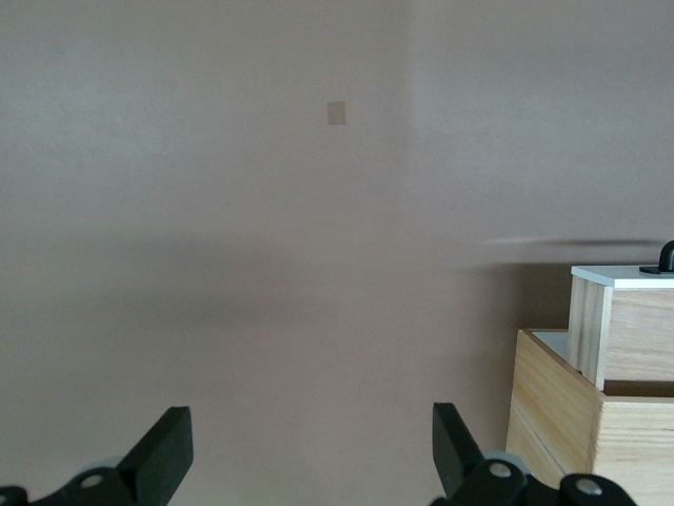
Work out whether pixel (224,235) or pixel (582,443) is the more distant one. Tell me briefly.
Pixel (224,235) is the farther one.
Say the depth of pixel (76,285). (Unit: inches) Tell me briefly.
Roughly 23.7 inches.
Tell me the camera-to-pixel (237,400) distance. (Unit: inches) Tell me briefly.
Close to 24.7 inches.
